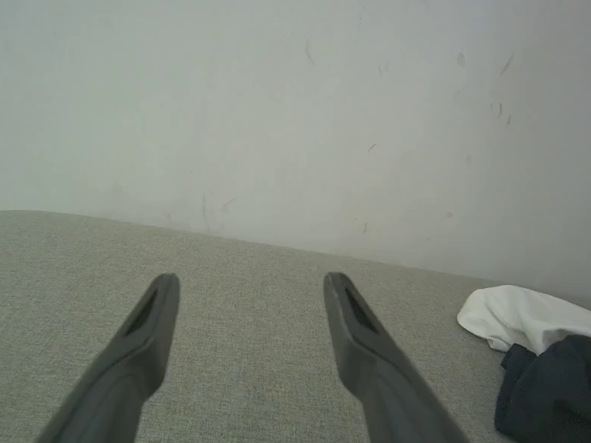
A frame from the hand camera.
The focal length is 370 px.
Q1. Distance of the pale wall located at (x=236, y=81) from the lens, in centimeters? A rough figure will do.
A1. 51

Q2. Which is farther away in this picture, pixel (x=368, y=71) or pixel (x=400, y=329)?
A2. pixel (x=368, y=71)

Q3. How far off is pixel (x=559, y=3) from the pale wall located at (x=236, y=81), in centimeters? A rough figure will do.
A3. 42

Q4. Is the distance from the camera to pixel (x=495, y=252) greater than the distance to pixel (x=501, y=86)?
A4. Yes

Q5. I'd like the distance from the camera to pixel (x=271, y=190). Report lengths in centimeters. A rough figure will do.
A5. 57

Q6. How far from the camera would you say pixel (x=559, y=3) is, in centimeters? A rough figure will do.
A6. 48

Q7. Pixel (x=495, y=252) is how far from pixel (x=271, y=190), in centimeters? A rough figure will do.
A7. 38

